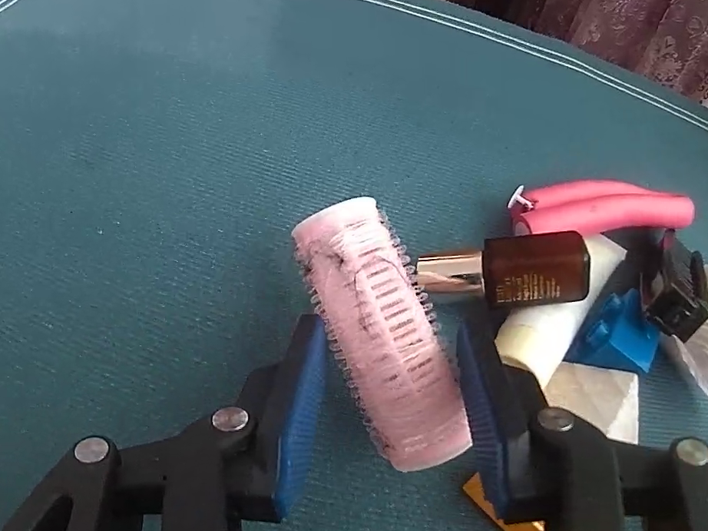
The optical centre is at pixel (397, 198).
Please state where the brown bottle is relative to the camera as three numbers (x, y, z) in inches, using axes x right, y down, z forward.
(2.0, 0.8, 5.8)
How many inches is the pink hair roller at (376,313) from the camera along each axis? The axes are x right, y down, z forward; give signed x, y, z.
(-0.1, 1.0, 4.5)
